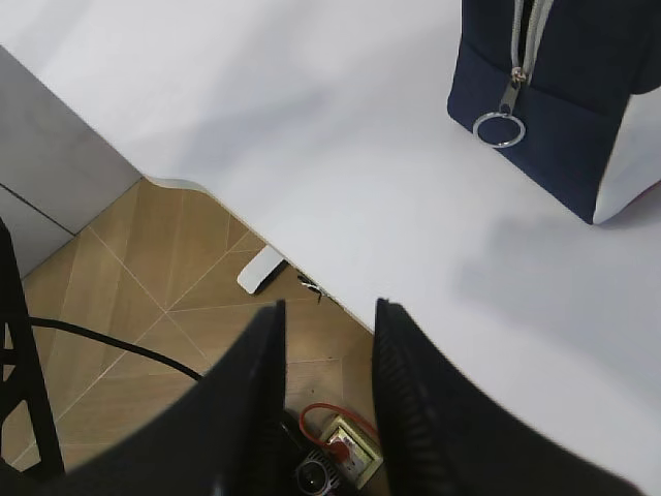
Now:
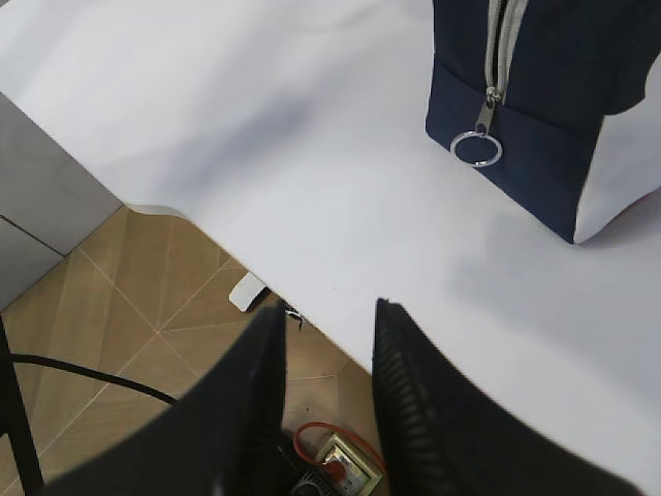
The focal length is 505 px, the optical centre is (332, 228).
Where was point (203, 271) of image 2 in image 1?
[212, 253]
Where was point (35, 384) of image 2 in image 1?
[44, 360]
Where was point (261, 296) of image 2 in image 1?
[271, 277]
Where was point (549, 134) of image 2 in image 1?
[574, 114]
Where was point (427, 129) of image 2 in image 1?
[448, 110]
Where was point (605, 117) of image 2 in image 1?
[632, 96]
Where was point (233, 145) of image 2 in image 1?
[254, 123]
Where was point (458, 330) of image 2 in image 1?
[474, 307]
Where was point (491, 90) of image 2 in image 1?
[516, 70]
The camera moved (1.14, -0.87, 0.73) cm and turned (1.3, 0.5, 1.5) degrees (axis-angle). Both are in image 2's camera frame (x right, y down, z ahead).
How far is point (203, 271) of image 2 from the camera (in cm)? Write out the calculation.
In image 1: (212, 253)
Lens distortion: small
Without the rotation = (212, 253) rotated by (-1.3, -0.5, -1.5) degrees = (208, 268)
Shift in x = 208 - 203 = 5 px, too small to triangulate
Depth by eye ≈ 142.9 cm
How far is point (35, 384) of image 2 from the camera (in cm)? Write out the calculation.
In image 1: (44, 360)
Lens distortion: small
Without the rotation = (44, 360) rotated by (-1.3, -0.5, -1.5) degrees = (40, 381)
Shift in x = 40 - 35 = 5 px, too small to triangulate
Depth by eye ≈ 139.7 cm
